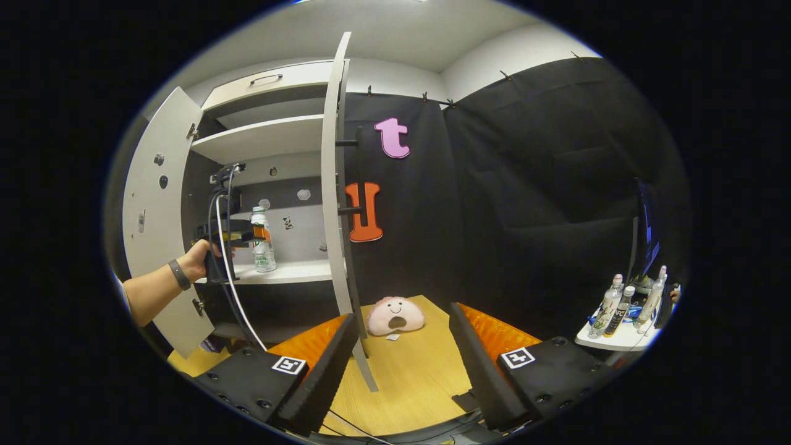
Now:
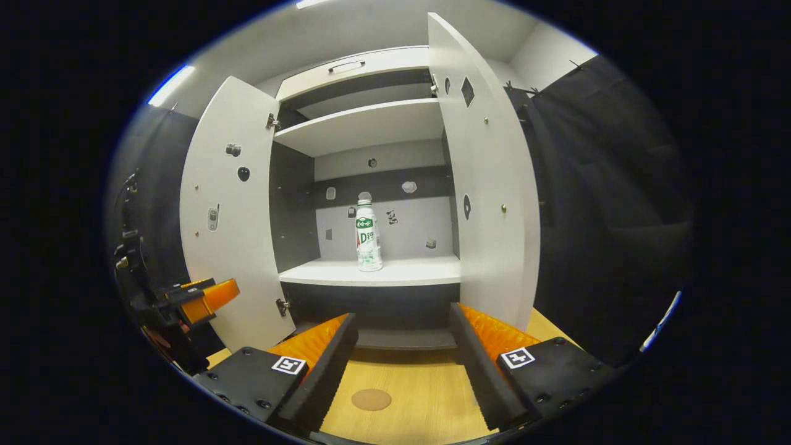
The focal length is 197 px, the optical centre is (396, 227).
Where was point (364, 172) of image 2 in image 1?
[265, 180]
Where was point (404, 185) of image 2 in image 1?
[299, 193]
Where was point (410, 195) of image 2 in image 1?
[304, 202]
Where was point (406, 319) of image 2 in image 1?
[306, 319]
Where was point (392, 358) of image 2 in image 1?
hidden
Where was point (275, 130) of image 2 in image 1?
[194, 139]
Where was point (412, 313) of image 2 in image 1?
[311, 313]
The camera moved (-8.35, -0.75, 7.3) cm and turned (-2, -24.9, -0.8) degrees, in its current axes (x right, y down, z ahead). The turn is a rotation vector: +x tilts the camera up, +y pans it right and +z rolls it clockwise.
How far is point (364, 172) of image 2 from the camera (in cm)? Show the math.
Match in image 1: (265, 180)
Lens distortion: too large to triangulate
Estimated depth ≈ 67.4 cm
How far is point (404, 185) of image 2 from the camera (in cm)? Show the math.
Match in image 1: (299, 193)
Lens distortion: too large to triangulate
Estimated depth ≈ 65.9 cm
